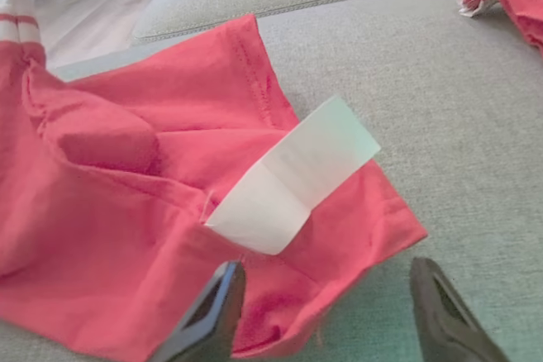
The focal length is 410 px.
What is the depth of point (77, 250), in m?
0.165
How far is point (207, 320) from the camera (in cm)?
8.6
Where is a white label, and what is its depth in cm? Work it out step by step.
Position in the image: (288, 183)
Opposite edges: (234, 242), (356, 116)
Apparent span = √((356 − 234)² + (242 − 116)²) = 175 px
Real span ≈ 5.8 cm
Depth = focal length × real span ÷ apparent span = 410 × 5.8 ÷ 175 = 13.6 cm
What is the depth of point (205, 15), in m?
0.543
